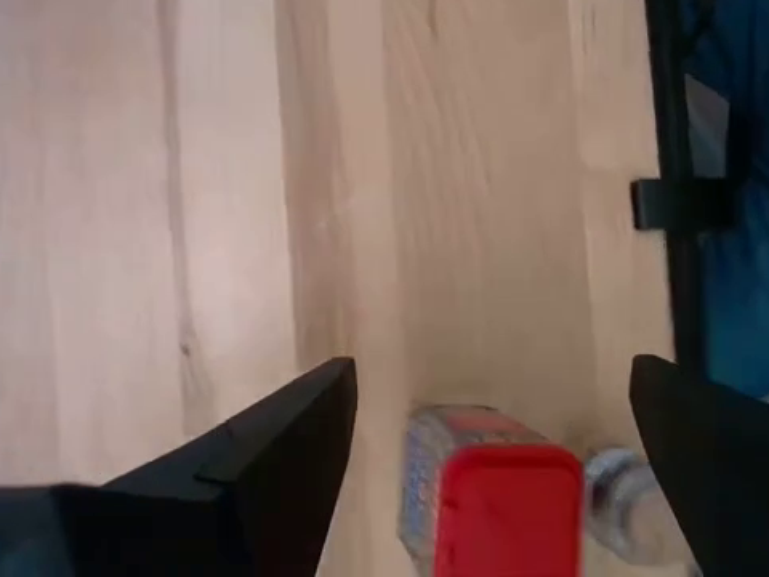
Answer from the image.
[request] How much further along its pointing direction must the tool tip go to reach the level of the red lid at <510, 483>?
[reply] Looks like 3.2 cm.
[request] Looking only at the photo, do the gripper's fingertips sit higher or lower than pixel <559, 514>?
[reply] The gripper's fingertips are higher in the photo.
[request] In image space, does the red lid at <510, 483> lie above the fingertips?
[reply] No.
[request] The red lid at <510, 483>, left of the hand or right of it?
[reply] Right for the red lid at <510, 483>.
